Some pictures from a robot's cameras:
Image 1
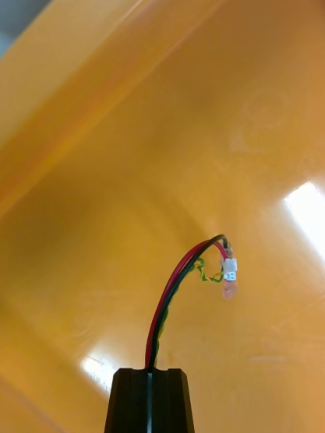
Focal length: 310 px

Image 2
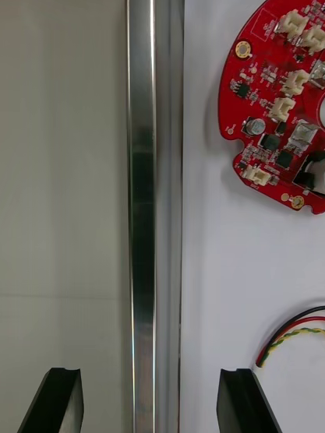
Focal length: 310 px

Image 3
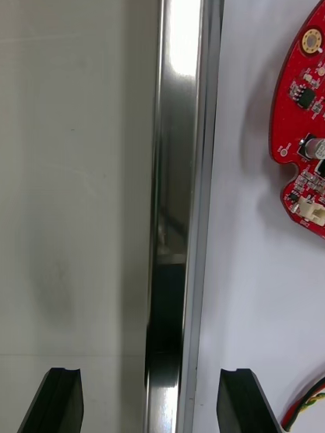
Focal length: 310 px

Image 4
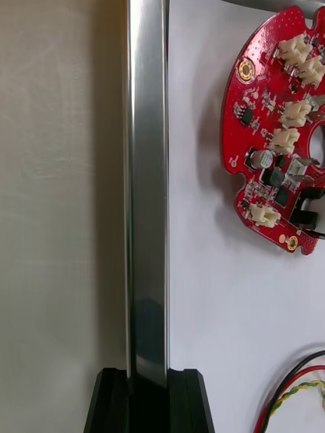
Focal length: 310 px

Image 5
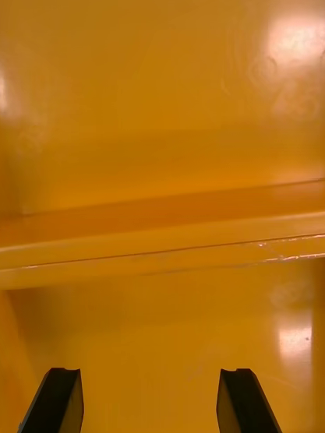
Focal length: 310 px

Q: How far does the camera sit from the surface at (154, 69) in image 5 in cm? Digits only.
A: 22.5
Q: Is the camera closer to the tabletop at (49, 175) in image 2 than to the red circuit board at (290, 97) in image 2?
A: No
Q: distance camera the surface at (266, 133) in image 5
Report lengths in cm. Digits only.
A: 23.7
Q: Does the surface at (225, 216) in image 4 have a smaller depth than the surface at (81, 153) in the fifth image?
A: Yes
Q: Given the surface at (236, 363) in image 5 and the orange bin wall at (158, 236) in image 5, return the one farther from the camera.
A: surface at (236, 363) in image 5
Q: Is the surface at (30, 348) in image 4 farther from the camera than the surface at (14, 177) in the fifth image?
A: No
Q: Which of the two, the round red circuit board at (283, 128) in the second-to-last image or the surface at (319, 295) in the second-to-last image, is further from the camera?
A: surface at (319, 295) in the second-to-last image
